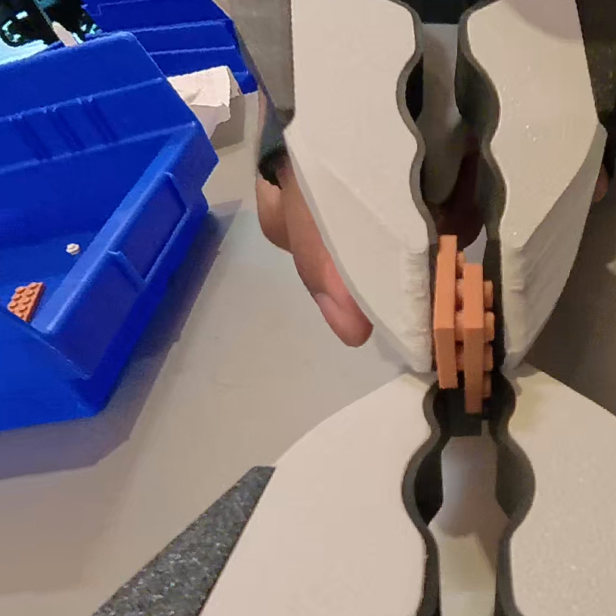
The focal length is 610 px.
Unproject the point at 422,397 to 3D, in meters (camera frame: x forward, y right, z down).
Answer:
(0.110, 0.021, 0.016)

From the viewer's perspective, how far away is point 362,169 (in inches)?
4.89

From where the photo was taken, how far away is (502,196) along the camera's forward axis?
0.120 meters

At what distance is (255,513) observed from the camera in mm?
88

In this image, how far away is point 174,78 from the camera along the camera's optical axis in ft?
1.974

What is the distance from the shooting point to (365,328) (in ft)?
0.516

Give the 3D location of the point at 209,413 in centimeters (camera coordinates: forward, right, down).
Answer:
(28.3, -4.0, 4.8)

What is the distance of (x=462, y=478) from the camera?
0.200 meters

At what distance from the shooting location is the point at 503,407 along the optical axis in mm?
108

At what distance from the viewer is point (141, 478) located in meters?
0.267

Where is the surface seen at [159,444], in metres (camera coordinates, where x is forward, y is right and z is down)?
(0.281, -0.061, 0.060)

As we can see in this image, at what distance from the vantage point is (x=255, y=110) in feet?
1.914
